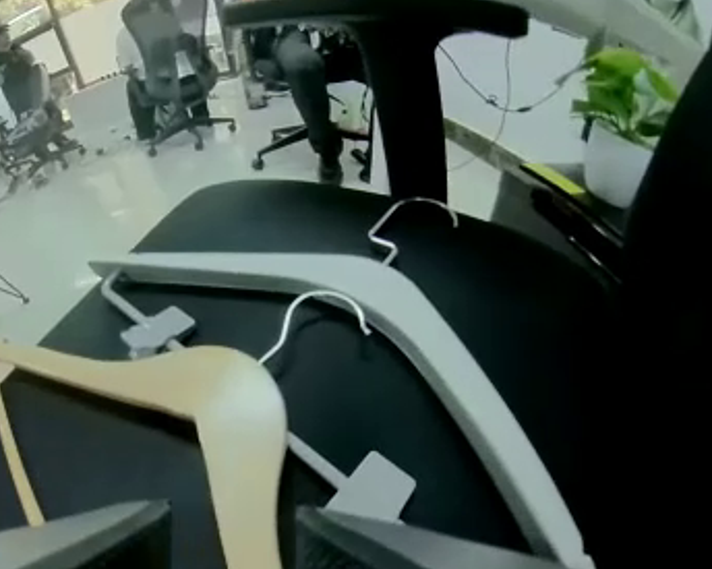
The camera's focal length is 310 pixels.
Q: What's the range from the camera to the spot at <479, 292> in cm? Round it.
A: Around 22 centimetres.
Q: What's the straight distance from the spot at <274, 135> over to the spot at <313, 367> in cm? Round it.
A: Around 196 centimetres.
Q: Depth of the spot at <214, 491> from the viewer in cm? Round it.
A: Around 10 centimetres.
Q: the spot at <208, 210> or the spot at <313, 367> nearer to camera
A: The spot at <313, 367>.
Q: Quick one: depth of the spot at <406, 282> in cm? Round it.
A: Around 21 centimetres.
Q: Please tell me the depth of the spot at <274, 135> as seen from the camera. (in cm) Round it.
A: Around 182 centimetres.
